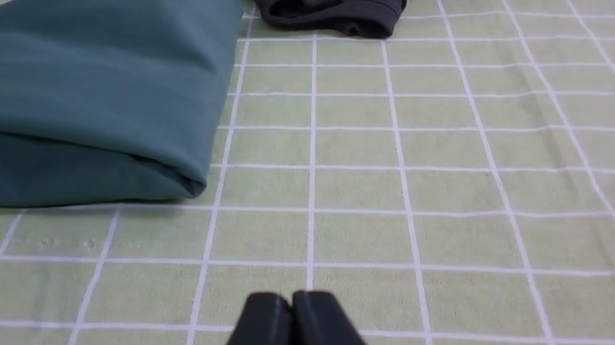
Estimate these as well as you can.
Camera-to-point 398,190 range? Estimated at 0.390 meters.
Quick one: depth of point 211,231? 0.361 meters, roughly.
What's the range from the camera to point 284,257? Its depth is about 0.345 meters.
